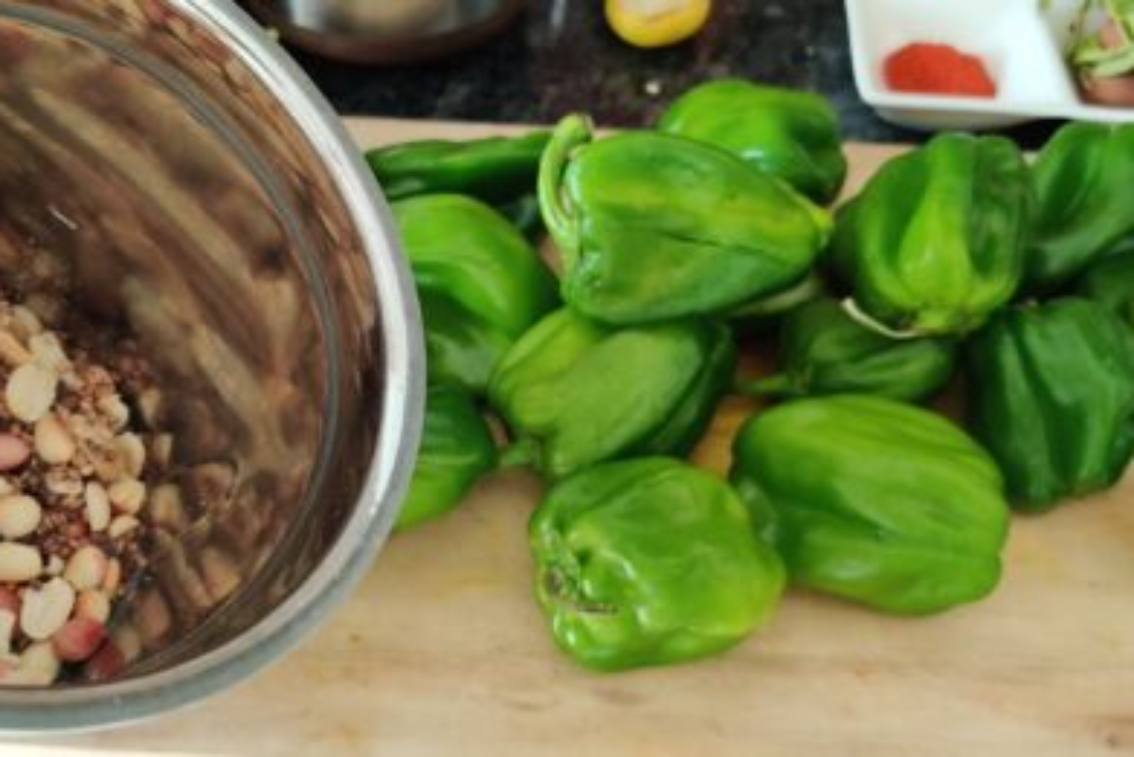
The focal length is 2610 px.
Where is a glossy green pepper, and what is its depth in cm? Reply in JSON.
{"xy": [874, 500], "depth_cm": 74.0}
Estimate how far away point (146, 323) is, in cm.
78.8
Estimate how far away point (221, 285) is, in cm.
75.9
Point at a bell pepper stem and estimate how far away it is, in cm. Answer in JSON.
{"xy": [555, 175], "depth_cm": 76.1}
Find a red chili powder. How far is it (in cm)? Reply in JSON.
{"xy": [938, 71], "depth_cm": 92.6}
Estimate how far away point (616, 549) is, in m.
0.721
